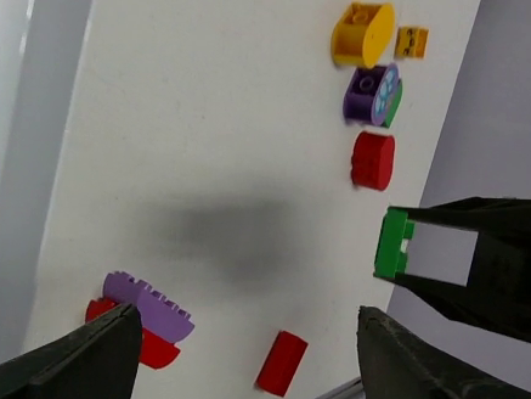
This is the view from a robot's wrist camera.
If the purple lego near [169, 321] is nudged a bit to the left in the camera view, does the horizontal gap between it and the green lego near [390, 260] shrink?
no
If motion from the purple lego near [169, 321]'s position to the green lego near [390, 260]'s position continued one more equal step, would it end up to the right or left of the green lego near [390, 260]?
right
